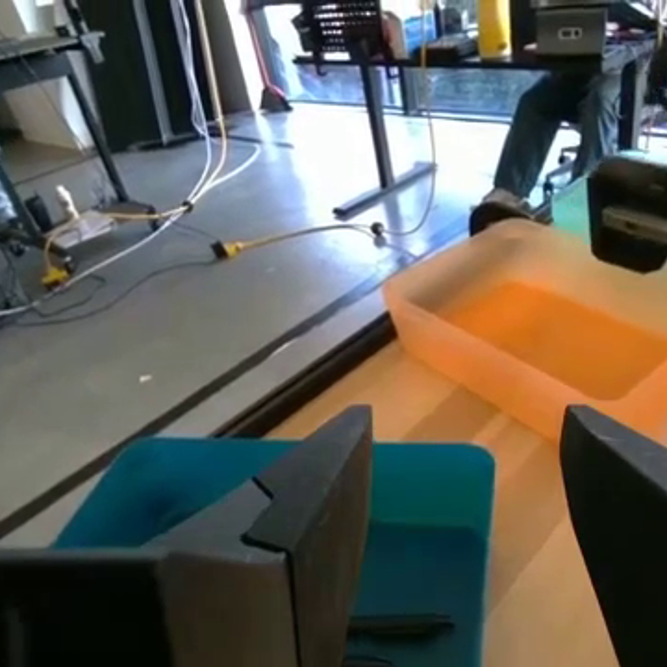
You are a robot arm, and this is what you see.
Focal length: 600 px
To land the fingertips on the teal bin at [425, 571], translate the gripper 0.2 cm left, 21.1 cm down and 20.9 cm forward.
